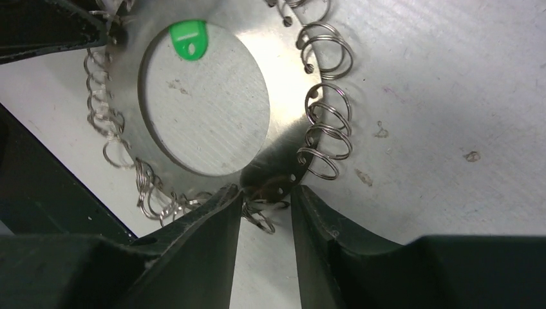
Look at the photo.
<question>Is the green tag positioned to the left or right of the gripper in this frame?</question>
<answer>Confirmed: left.</answer>
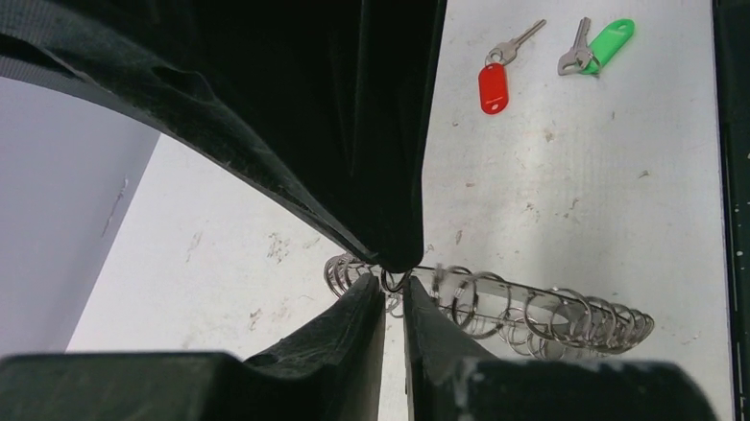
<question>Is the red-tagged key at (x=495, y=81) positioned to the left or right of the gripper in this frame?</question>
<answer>Confirmed: right.</answer>
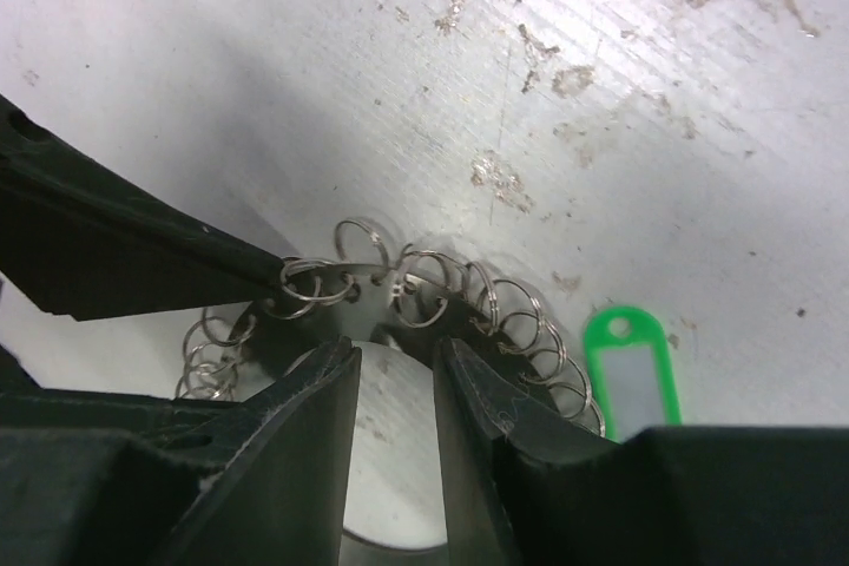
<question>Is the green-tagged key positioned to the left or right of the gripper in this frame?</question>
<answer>Confirmed: right.</answer>
